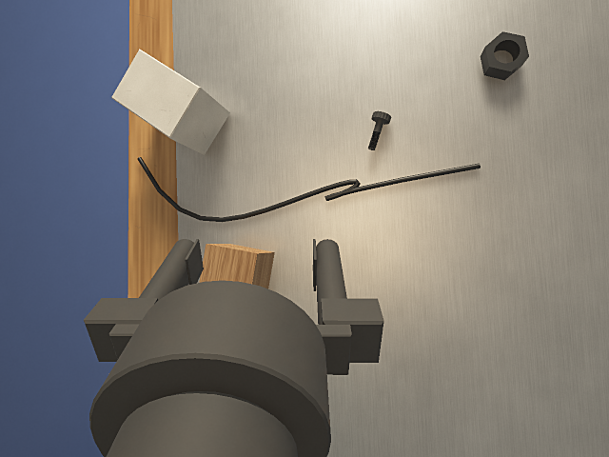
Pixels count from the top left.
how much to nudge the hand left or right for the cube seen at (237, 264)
left: 2.3 cm

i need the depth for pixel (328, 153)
28.4 cm

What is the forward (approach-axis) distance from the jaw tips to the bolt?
10.5 cm

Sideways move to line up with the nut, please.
right: 17.0 cm

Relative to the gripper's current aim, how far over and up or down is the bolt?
right: 8.1 cm / up: 4.8 cm

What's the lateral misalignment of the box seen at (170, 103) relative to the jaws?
left: 7.3 cm

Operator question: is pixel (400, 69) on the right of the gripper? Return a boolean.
true

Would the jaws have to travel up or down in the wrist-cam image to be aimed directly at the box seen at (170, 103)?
up

